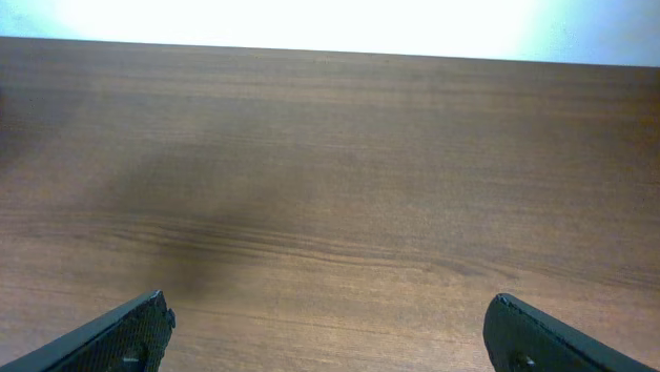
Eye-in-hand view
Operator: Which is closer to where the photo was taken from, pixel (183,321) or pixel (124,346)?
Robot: Between pixel (183,321) and pixel (124,346), the lens is nearest to pixel (124,346).
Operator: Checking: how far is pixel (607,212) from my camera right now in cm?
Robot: Pixel (607,212) is at a depth of 43 cm.
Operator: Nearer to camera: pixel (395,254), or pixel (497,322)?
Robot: Between pixel (497,322) and pixel (395,254), the nearer to the camera turns out to be pixel (497,322).
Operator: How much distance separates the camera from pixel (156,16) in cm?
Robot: Along the camera's viewing axis, pixel (156,16) is 61 cm out.
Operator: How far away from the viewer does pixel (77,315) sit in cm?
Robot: The estimated depth of pixel (77,315) from the camera is 36 cm.
